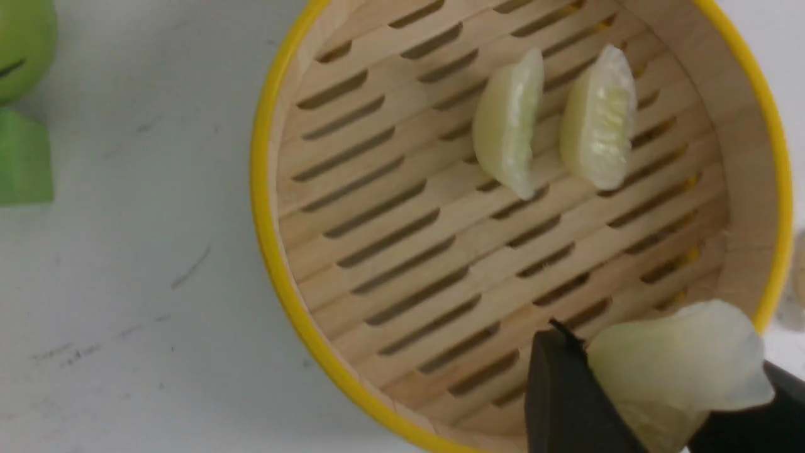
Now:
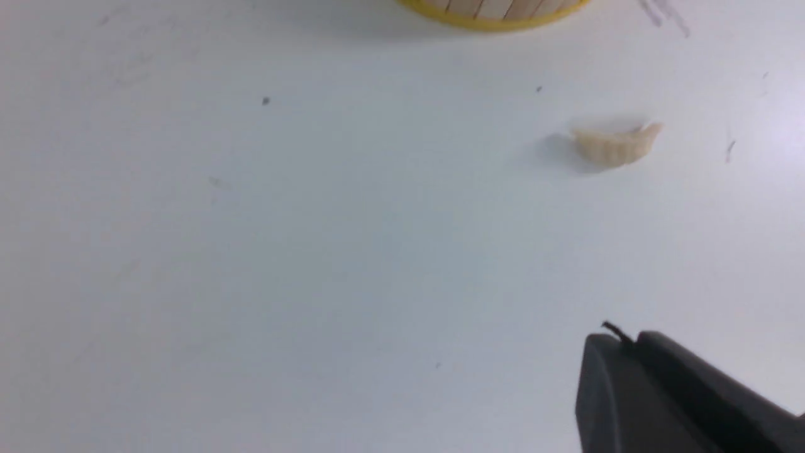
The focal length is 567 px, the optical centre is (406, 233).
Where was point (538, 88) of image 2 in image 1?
out of view
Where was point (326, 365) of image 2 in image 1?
out of view
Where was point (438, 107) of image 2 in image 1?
out of view
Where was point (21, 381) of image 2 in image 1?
out of view
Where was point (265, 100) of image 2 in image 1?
out of view
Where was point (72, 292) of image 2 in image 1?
out of view
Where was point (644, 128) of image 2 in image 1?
out of view
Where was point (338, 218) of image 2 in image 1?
out of view
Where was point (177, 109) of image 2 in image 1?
out of view
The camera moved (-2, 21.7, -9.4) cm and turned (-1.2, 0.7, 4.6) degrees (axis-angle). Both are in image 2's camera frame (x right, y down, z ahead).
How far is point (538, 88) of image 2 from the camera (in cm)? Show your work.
Same point in image 1: out of view, so can't triangulate
Depth by eye ≈ 37.7 cm
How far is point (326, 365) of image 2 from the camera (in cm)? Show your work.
Same point in image 1: out of view, so can't triangulate
Depth by eye ≈ 34.2 cm
